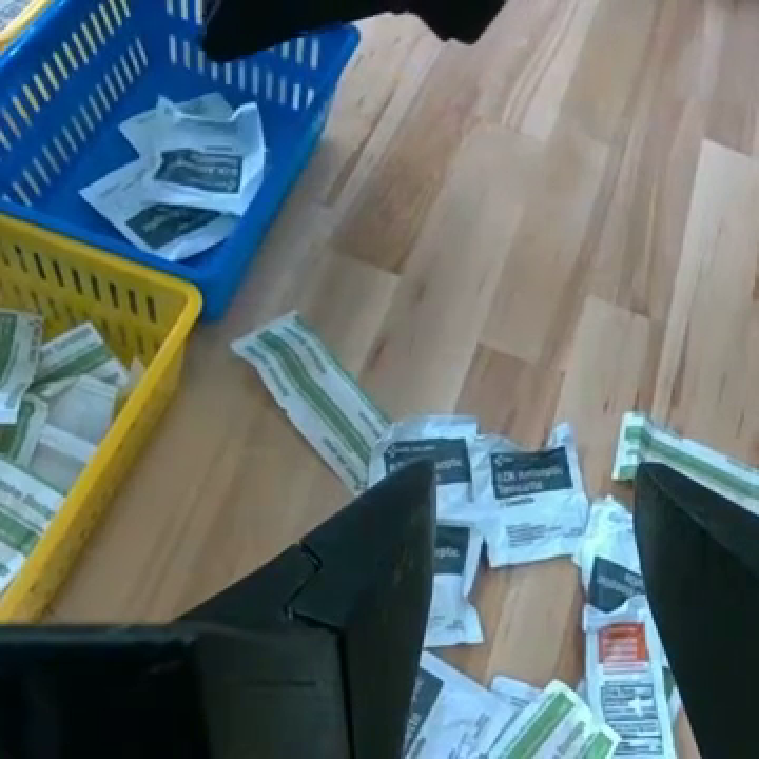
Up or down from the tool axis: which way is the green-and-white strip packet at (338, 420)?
down
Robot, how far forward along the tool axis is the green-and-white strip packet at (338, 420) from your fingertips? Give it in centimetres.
16.4 centimetres
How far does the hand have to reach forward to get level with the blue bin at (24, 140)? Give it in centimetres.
19.1 centimetres
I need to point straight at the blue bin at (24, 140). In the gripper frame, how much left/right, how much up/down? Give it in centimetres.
19.4 centimetres left, 5.5 centimetres up
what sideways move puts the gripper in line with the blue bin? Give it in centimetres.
19.4 centimetres left
